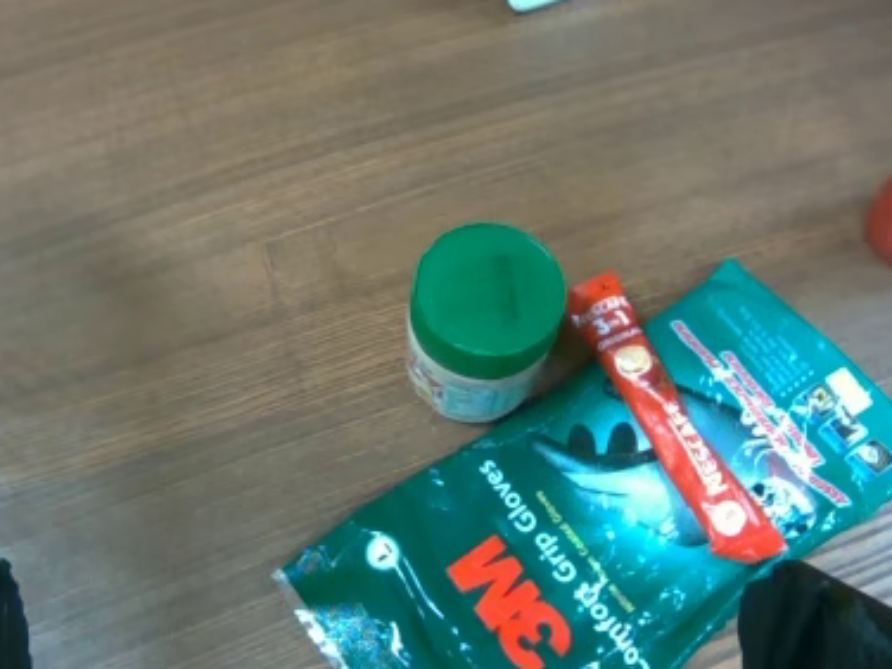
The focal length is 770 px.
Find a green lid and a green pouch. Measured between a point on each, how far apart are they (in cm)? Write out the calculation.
Green lid: at (492, 292), depth: about 32.7 cm
Green pouch: at (513, 596), depth: about 33.4 cm
Difference across the image: about 13.2 cm
Depth difference = 33.4 - 32.7 = 0.7 cm
Distance = sqrt(difference across the image^2 + depth difference^2) = sqrt(13.2^2 + 0.7^2) = 13.2 cm
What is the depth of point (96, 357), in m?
0.404
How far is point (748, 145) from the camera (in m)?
0.469
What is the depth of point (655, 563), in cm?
34.2
